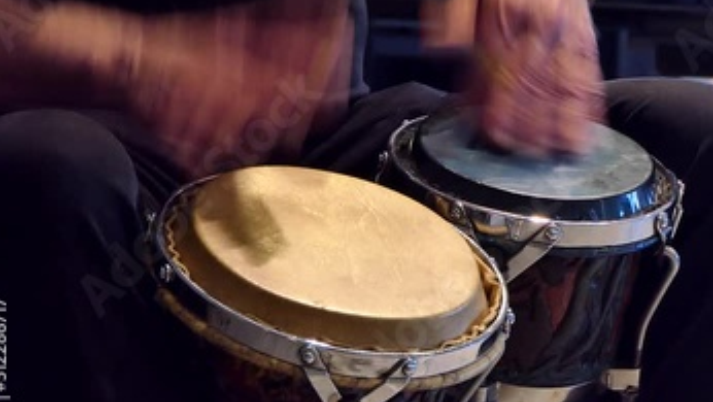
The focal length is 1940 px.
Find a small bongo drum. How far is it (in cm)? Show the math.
Location: (551, 246)
Edge pixels: (452, 110), (639, 378)
Apparent size = sqrt((639 - 452)^2 + (378 - 110)^2) = 327 px
Physical size ≈ 21.3 cm
Depth = focal length * physical size / apparent size = 1940 * 21.3 / 327 = 126.4 cm
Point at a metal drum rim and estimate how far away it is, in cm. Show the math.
Location: (330, 353)
Edge pixels: (157, 275), (479, 357)
Apparent size = sqrt((479 - 157)^2 + (357 - 275)^2) = 332 px
Physical size ≈ 18.8 cm
Depth = focal length * physical size / apparent size = 1940 * 18.8 / 332 = 109.9 cm
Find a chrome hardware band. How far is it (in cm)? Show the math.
Location: (536, 223)
Edge pixels: (386, 161), (670, 229)
Apparent size = sqrt((670 - 386)^2 + (229 - 161)^2) = 292 px
Physical size ≈ 18.6 cm
Depth = focal length * physical size / apparent size = 1940 * 18.6 / 292 = 123.6 cm
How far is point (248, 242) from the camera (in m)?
1.148
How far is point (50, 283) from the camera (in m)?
1.097
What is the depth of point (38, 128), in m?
1.115
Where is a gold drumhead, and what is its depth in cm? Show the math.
Location: (330, 258)
Edge pixels: (186, 221), (487, 299)
Apparent size = sqrt((487 - 186)^2 + (299 - 221)^2) = 311 px
Physical size ≈ 18.6 cm
Depth = focal length * physical size / apparent size = 1940 * 18.6 / 311 = 116.0 cm
